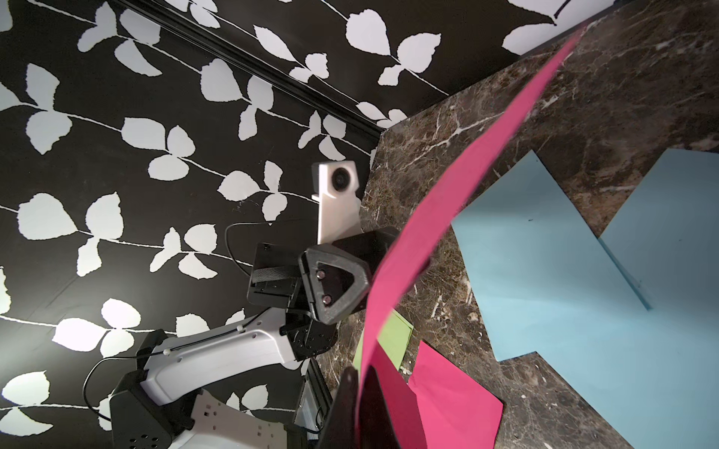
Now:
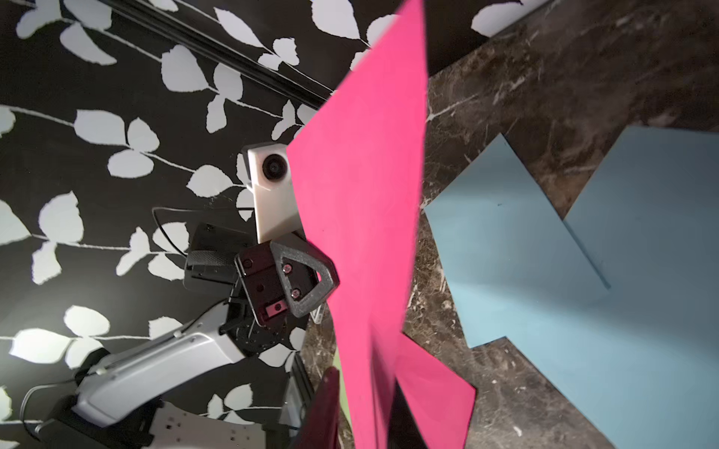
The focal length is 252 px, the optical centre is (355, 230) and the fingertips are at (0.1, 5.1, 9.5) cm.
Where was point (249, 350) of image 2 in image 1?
[300, 353]
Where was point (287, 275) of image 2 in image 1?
[320, 281]
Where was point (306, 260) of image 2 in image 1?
[343, 265]
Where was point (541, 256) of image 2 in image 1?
[574, 272]
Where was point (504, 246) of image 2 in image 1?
[535, 261]
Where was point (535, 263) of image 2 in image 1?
[568, 280]
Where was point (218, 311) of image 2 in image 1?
[274, 312]
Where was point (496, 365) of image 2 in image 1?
[525, 380]
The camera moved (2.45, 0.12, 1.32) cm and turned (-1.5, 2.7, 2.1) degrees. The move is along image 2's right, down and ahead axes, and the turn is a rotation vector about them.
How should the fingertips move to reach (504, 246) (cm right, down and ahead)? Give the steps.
Same point in image 1: (535, 261)
Lens distortion: small
With the camera's turn undone = (535, 261) rotated by (1.5, -2.7, -2.1) degrees = (518, 247)
Shift in x = 518 - 504 = 14 px
Pixels from centre = 518 - 355 = 163 px
Depth = (focal length · move right - pixels from centre · move ahead) / shift = (252 · 2.45 - 163 · 1.32) / 14 = (617.4 - 215.16) / 14 = 402.24 / 14 = 28.7 cm
Right of the camera = (x - centre x) · depth / focal length = (504 - 355) · 28.7 / 252 = 17.0 cm
Down from the camera = (y - centre y) · depth / focal length = (246 - 230) · 28.7 / 252 = 1.8 cm
From the fingertips = (right, down, depth) - fingertips = (17.0, 1.8, 28.7) - (0.1, 5.1, 9.5) = (16.9, -3.3, 19.2) cm
Between the fingers? no
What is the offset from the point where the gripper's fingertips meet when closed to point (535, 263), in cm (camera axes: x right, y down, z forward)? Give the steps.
Same point in image 1: (568, 280)
Lens distortion: small
With the camera's turn undone = (568, 280) rotated by (1.5, -2.7, -2.1) degrees = (549, 264)
Shift in x = 549 - 535 = 14 px
Pixels from centre = 549 - 355 = 194 px
Depth = (focal length · move right - pixels from centre · move ahead) / shift = (252 · 2.45 - 194 · 1.32) / 14 = (617.4 - 256.08) / 14 = 361.32 / 14 = 25.8 cm
Right of the camera ≈ 18.4 cm
Down from the camera ≈ 3.2 cm
From the fingertips = (right, down, depth) - fingertips = (18.4, 3.2, 25.8) - (0.1, 5.1, 9.5) = (18.3, -1.9, 16.3) cm
Between the fingers? no
